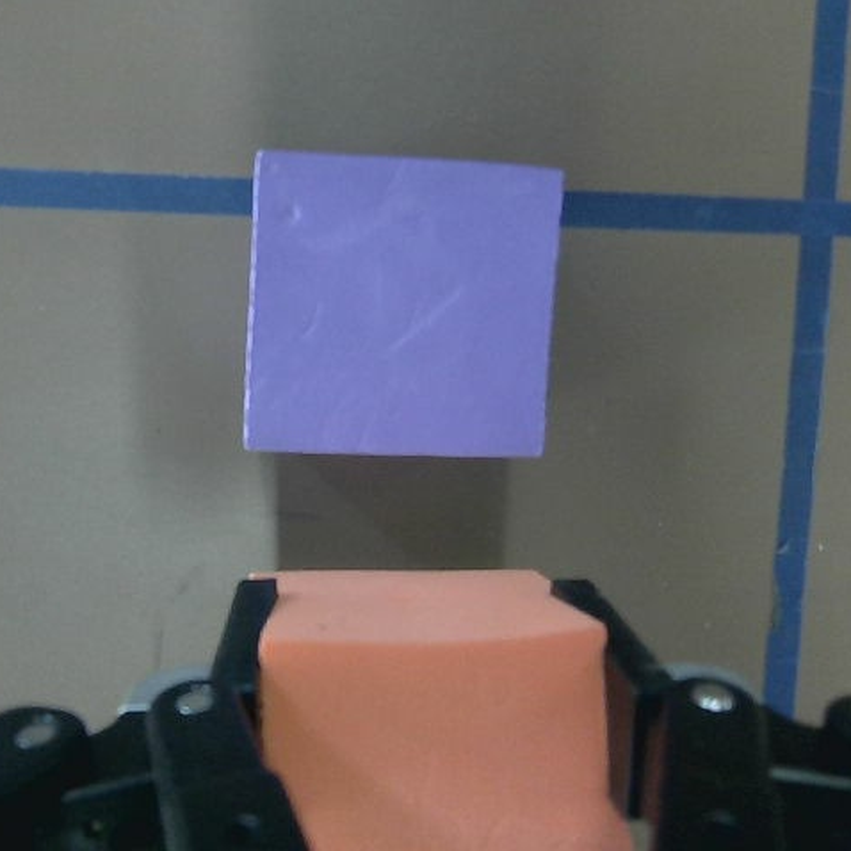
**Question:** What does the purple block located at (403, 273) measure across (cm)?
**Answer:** 6.1 cm

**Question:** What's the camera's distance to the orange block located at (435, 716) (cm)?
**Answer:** 12.6 cm

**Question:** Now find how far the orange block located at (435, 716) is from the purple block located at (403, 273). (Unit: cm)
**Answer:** 8.4 cm

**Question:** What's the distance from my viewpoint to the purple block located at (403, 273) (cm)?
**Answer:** 16.6 cm

